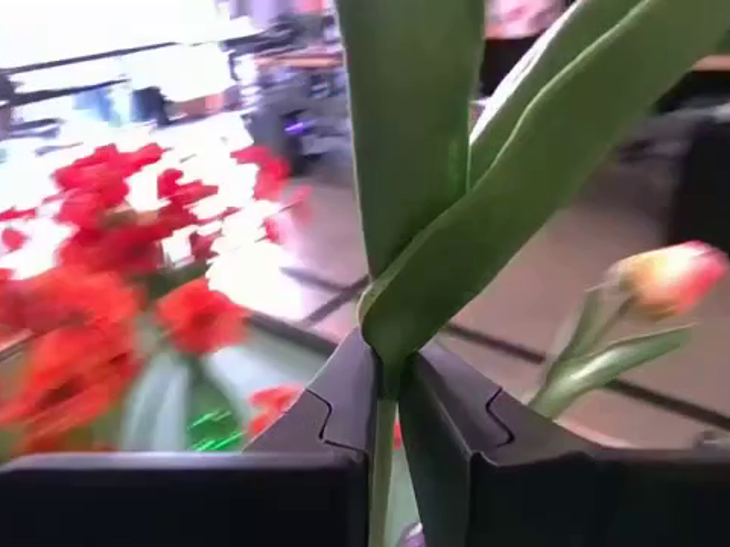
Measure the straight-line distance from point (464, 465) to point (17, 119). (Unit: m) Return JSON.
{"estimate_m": 3.89}

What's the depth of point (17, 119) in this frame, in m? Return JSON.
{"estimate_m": 3.07}

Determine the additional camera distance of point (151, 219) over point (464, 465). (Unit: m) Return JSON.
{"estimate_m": 0.27}

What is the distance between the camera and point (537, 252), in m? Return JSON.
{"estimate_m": 2.52}

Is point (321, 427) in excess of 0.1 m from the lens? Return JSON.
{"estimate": false}

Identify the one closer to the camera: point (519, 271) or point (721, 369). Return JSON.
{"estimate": "point (721, 369)"}

